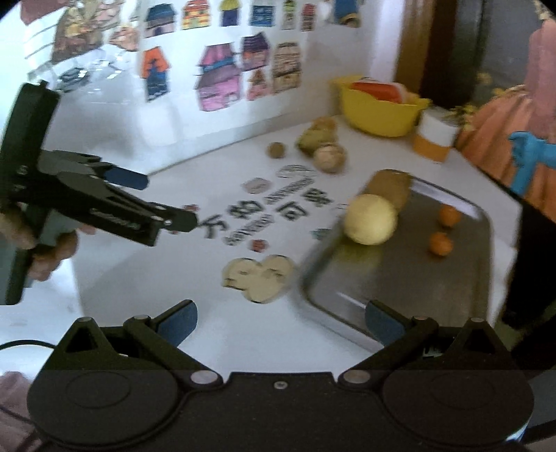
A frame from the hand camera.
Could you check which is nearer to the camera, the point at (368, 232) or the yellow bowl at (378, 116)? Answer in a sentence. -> In the comparison between the point at (368, 232) and the yellow bowl at (378, 116), the closer to the camera is the point at (368, 232).
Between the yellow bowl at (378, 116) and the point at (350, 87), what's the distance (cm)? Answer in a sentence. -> Going straight from the yellow bowl at (378, 116) to the point at (350, 87) covers 15.0cm.
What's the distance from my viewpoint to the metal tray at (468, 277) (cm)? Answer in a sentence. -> The metal tray at (468, 277) sits 25.4cm from the camera.
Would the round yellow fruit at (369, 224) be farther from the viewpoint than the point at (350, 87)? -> No.
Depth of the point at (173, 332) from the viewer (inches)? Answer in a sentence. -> The distance from the camera to the point at (173, 332) is 3.9in.
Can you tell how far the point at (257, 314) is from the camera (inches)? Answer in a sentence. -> The point at (257, 314) is at a depth of 9.1in.
